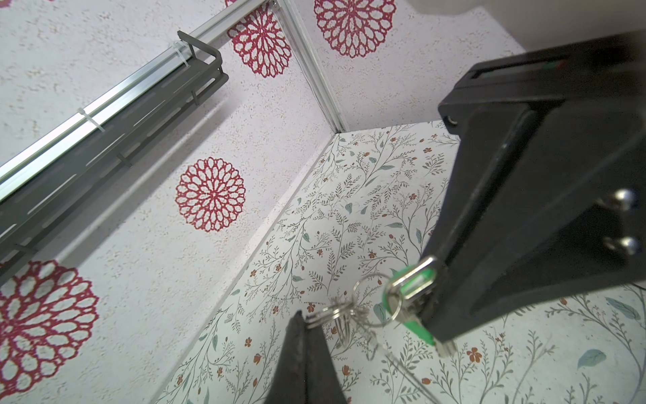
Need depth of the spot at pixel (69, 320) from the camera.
I'd estimate 15.8 in.
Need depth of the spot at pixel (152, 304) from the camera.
I'd estimate 19.2 in.
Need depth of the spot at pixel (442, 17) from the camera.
I'd estimate 18.1 in.
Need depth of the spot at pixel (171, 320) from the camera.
I'd estimate 20.3 in.
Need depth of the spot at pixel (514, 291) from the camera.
I'd estimate 3.1 in.
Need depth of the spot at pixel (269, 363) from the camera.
I'd estimate 15.1 in.
